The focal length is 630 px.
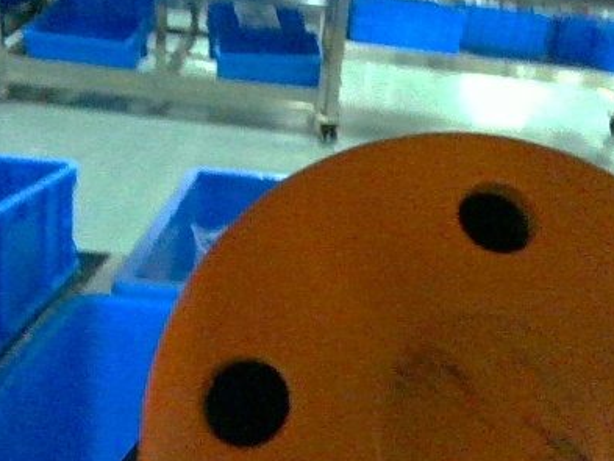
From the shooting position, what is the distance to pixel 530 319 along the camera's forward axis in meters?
0.08

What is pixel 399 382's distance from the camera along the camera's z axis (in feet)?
0.24

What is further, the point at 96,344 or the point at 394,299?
the point at 96,344

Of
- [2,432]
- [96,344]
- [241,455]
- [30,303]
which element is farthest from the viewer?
[30,303]

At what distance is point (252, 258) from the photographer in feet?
0.26

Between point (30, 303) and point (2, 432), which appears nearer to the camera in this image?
point (2, 432)

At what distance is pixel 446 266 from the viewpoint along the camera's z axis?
0.261ft

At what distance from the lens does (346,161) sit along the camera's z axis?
0.286ft

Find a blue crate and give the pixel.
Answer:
[52, 450]

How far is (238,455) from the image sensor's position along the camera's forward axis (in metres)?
0.07

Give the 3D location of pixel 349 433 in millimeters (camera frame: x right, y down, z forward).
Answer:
(5, 23, 71)

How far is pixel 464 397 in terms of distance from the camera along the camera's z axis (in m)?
0.07

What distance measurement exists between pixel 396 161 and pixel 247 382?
0.115ft

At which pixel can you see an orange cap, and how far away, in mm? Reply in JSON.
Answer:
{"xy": [472, 386], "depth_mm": 74}

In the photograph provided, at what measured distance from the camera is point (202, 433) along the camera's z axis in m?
0.07

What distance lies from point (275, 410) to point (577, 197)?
4.8 centimetres

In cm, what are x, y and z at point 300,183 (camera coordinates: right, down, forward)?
(-0.1, -0.6, 8.5)
